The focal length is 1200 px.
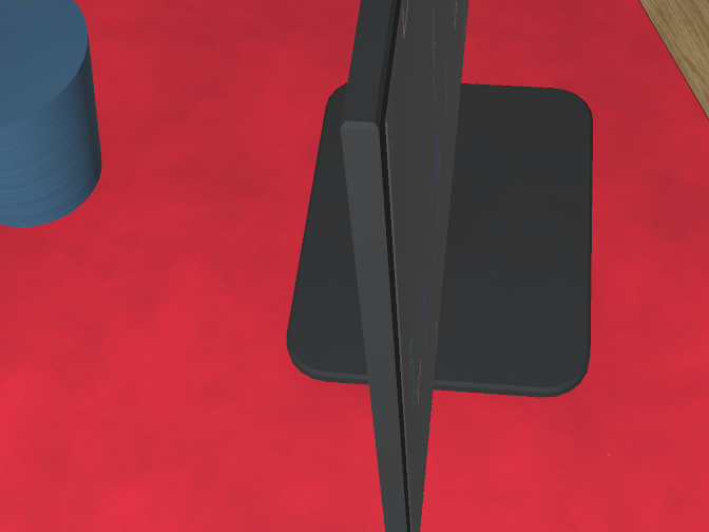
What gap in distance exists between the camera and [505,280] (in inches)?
27.03

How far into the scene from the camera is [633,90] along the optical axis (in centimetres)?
77.2

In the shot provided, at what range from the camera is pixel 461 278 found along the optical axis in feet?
2.261

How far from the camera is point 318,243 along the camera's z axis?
709 mm

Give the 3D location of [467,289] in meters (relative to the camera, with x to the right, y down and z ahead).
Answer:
(0.065, 0.014, 0.685)

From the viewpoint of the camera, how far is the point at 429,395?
530mm

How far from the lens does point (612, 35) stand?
0.800m

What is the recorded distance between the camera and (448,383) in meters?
0.653

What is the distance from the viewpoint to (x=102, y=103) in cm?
79.3

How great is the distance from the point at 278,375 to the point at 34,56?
22.2 cm

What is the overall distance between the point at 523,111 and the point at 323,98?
0.430 feet

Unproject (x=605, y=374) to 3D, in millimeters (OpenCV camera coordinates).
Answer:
(139, 60, 660)

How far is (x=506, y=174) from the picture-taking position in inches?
28.68

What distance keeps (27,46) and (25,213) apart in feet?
0.347

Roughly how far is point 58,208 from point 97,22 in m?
0.168

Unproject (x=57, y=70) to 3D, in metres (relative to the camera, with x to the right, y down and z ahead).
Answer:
(-0.163, -0.107, 0.662)
